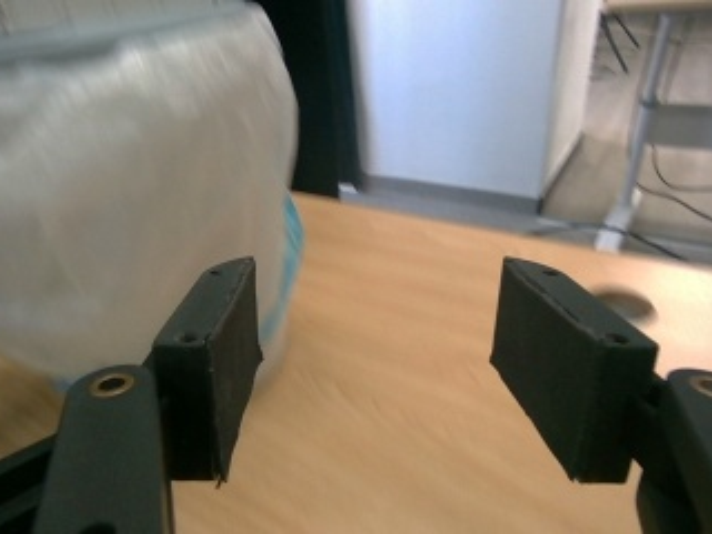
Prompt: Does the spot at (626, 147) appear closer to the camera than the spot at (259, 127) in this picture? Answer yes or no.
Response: No.

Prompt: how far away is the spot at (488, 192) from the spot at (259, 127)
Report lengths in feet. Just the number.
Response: 6

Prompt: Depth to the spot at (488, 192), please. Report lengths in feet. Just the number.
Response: 6

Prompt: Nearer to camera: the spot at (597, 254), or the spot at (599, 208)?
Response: spot at (597, 254)

